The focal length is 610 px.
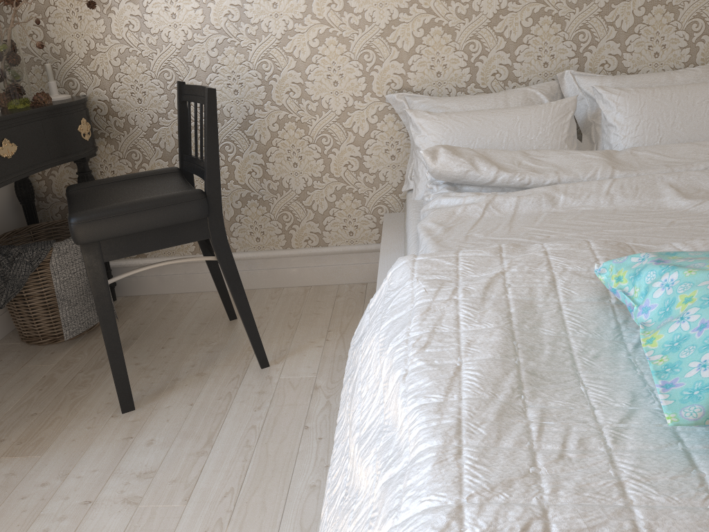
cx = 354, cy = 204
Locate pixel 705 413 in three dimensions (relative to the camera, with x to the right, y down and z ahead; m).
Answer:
(0.36, 0.21, 0.63)

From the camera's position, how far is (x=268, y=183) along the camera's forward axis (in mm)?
2342

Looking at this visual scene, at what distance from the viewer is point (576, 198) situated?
1561 mm

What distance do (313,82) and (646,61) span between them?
1163mm

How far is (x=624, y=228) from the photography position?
54.7 inches

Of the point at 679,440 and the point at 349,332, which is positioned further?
the point at 349,332

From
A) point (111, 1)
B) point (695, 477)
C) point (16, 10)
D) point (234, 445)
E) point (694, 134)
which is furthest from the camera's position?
point (111, 1)

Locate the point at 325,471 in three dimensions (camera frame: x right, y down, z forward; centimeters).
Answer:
(-7, 62, 142)

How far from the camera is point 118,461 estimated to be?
59.8 inches

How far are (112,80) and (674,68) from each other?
2012 mm

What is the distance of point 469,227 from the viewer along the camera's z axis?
1.49m

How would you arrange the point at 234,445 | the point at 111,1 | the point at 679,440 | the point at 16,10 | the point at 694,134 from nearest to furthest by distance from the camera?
1. the point at 679,440
2. the point at 234,445
3. the point at 694,134
4. the point at 16,10
5. the point at 111,1

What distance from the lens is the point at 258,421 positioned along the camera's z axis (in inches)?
63.8

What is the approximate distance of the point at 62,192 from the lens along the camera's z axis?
7.94ft

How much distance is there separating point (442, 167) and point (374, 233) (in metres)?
0.71

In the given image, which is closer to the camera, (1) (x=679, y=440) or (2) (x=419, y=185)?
(1) (x=679, y=440)

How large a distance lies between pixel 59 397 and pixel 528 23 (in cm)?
192

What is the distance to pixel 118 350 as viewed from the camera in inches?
65.6

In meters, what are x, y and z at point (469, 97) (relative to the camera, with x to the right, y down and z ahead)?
(0.39, -0.36, 2.07)

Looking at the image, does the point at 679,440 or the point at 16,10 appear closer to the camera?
the point at 679,440

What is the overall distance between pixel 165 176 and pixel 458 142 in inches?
36.8

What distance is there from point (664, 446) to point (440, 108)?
1.50 meters

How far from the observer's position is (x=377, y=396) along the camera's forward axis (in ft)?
3.12
